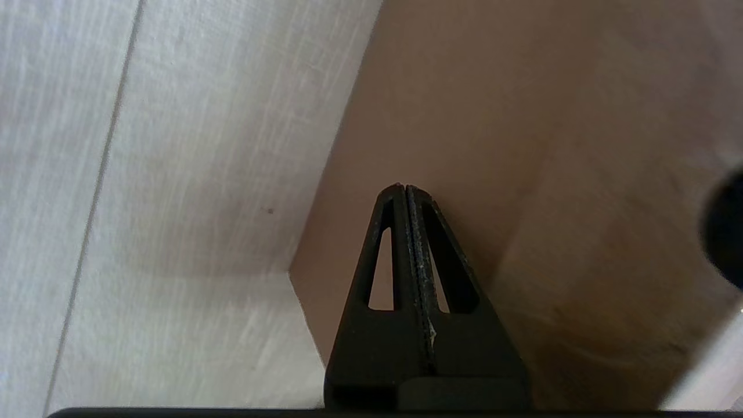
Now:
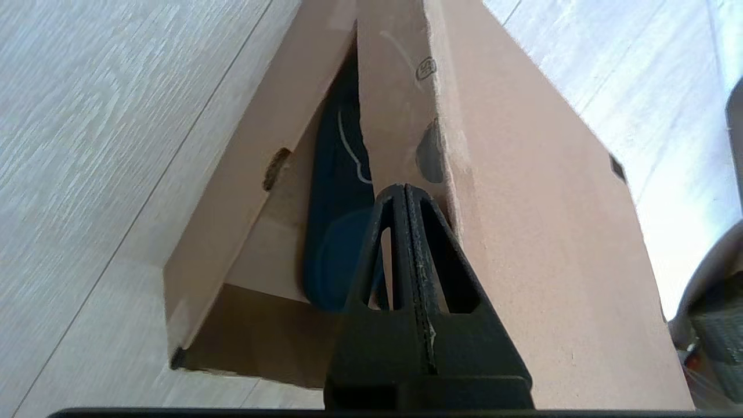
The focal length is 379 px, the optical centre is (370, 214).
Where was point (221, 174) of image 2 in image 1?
out of view
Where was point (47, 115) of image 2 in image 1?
out of view
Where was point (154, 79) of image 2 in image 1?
out of view
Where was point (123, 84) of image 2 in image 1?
out of view
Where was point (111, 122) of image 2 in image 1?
out of view
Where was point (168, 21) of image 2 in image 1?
out of view
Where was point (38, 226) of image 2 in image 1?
out of view
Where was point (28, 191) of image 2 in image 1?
out of view
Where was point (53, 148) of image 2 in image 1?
out of view
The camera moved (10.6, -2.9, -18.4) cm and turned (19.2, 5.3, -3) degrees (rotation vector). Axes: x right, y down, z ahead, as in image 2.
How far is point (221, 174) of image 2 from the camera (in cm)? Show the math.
In image 1: out of view, so can't triangulate
Depth by eye ≈ 32.0 cm
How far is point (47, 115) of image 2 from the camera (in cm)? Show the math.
In image 1: out of view, so can't triangulate
Depth by eye ≈ 27.9 cm
